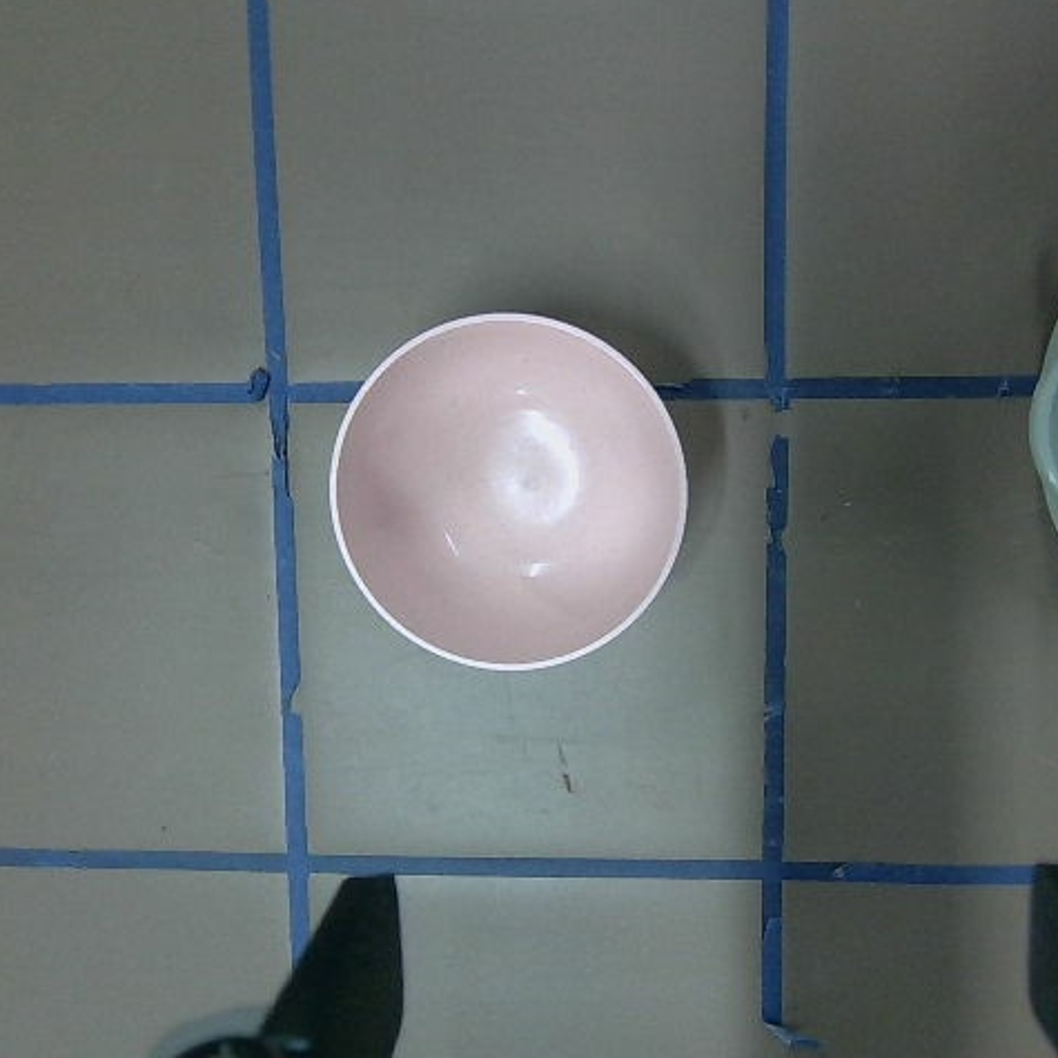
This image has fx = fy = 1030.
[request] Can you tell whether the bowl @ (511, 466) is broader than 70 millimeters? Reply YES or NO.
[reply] YES.
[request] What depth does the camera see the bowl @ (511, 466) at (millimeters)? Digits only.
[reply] 489
